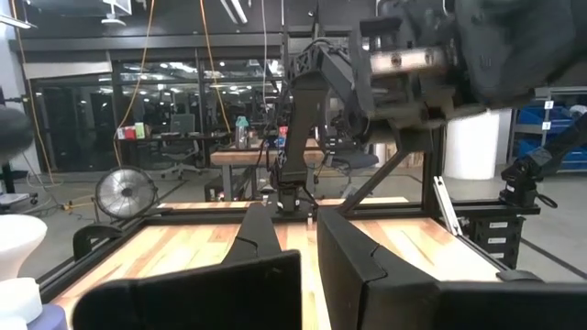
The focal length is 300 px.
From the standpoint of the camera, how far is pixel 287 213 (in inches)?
29.76

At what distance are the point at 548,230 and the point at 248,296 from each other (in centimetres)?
349.0

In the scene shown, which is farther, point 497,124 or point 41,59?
point 41,59

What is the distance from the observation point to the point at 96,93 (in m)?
4.26

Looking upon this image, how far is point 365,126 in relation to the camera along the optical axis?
31.3 centimetres

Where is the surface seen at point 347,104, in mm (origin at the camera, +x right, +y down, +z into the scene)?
(59, -72, 338)

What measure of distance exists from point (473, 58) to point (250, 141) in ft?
7.18

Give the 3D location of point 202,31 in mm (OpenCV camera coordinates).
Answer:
(-1323, -1939, 4203)

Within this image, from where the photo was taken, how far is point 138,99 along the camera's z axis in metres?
4.31

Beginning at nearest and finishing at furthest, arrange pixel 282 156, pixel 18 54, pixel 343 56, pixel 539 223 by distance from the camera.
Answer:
pixel 343 56 → pixel 282 156 → pixel 539 223 → pixel 18 54

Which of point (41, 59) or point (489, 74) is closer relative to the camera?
point (489, 74)

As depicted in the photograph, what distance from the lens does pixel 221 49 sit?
13.863 ft

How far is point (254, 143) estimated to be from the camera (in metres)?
2.31

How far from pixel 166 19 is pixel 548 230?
16.790 feet

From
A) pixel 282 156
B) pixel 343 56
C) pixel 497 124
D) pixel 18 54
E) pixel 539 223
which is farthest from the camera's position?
pixel 18 54

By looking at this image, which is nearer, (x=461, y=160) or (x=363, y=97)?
(x=363, y=97)

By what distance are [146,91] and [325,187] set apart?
296.8 centimetres

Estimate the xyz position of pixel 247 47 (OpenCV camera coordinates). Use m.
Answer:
(-0.687, -1.724, 4.230)

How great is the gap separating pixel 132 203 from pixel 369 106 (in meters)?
3.40

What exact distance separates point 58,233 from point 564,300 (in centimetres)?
376.1

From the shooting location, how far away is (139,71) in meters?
4.23

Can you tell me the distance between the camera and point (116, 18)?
13.425 ft

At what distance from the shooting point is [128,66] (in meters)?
4.25
